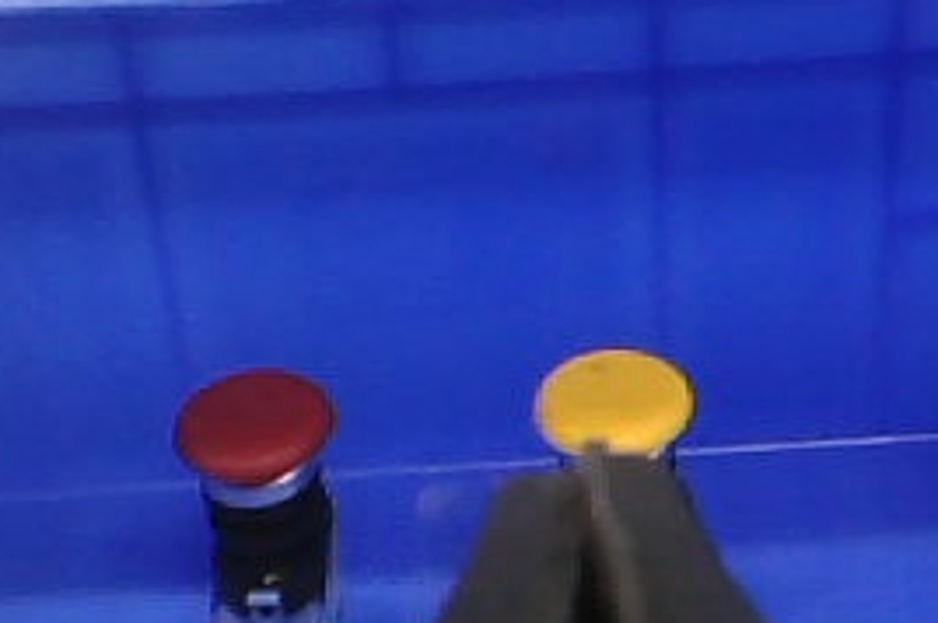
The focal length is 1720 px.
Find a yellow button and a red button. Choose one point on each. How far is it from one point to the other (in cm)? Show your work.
Yellow button: at (621, 400), depth ≈ 41.8 cm
Red button: at (257, 425), depth ≈ 42.1 cm
Difference across the image ≈ 8.9 cm
Depth difference = 42.1 - 41.8 = 0.3 cm
Total distance = √(difference across the image² + depth difference²) = √(8.9² + 0.3²) = 8.9 cm
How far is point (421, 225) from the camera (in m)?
0.478
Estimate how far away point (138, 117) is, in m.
0.460
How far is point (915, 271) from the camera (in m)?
0.494
